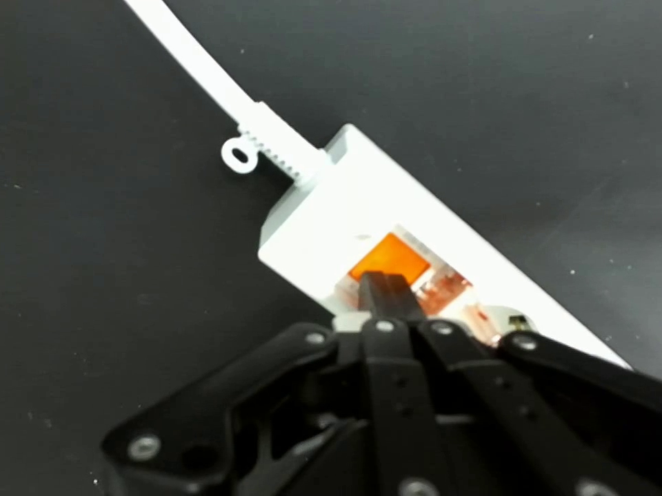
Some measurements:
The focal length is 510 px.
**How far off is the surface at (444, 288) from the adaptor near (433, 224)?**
23 millimetres

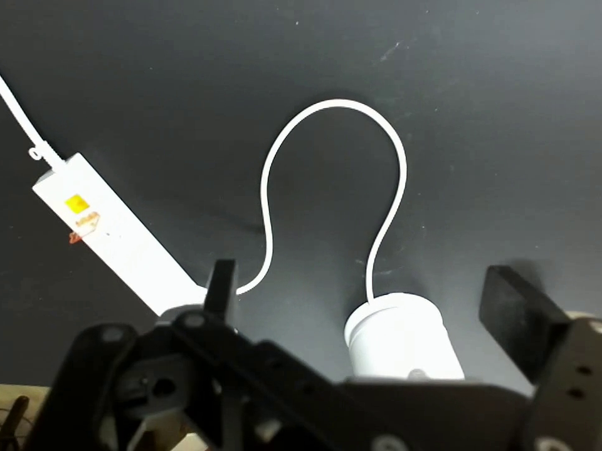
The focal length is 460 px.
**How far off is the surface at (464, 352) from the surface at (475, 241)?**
209 millimetres

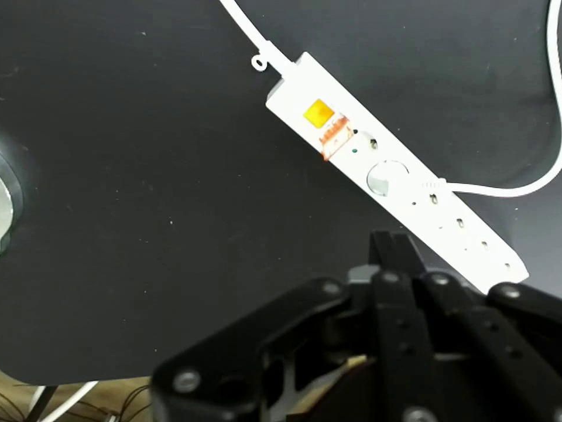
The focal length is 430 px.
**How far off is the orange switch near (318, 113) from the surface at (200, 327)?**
351 millimetres

